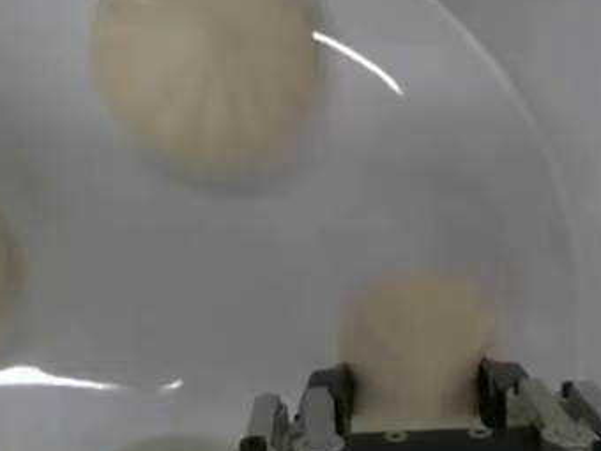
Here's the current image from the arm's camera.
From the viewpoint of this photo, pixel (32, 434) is 9.1 in away.
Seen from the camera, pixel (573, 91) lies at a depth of 10.5 in.
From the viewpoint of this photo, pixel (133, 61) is 9.0 in away.
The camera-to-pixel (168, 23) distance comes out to 8.9 in.
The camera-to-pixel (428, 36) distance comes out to 9.6 in.
